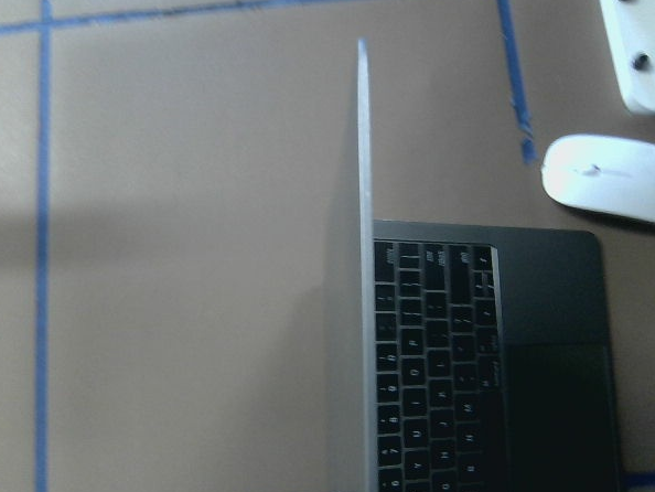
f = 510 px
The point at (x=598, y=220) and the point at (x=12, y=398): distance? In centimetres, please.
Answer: 47.6 cm
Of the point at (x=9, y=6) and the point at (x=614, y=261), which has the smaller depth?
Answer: The point at (x=614, y=261)
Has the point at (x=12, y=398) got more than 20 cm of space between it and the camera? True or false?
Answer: True
